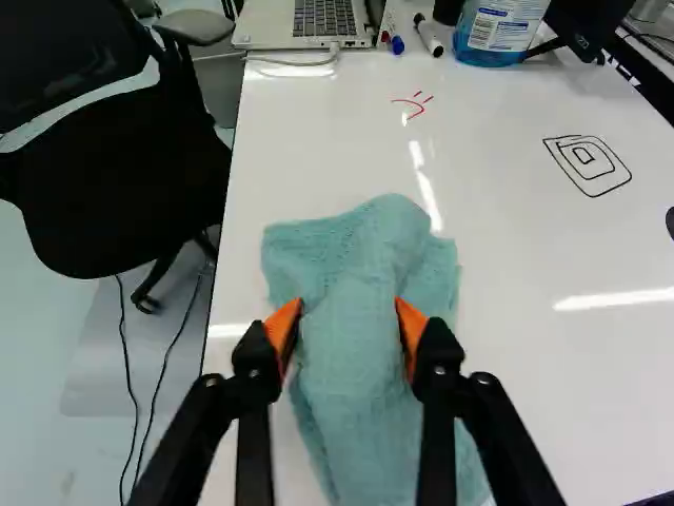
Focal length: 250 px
Depth reading at the spot at pixel (331, 411)?
Answer: 131mm
Depth reading at the black nested drawing at (590, 166)?
Answer: 294mm
Depth reading at the open laptop at (305, 16)?
Answer: 431mm
Depth reading at the small red scribble at (413, 102)?
Answer: 344mm
Depth reading at the white table at (506, 369)?
Answer: 197mm
Depth reading at the spot at pixel (499, 50)?
Answer: 360mm
In this photo, does the spot at pixel (490, 240) lie less than 100mm from the point the shot was taken from? Write 1 for yes and 0 for no.
Answer: 0
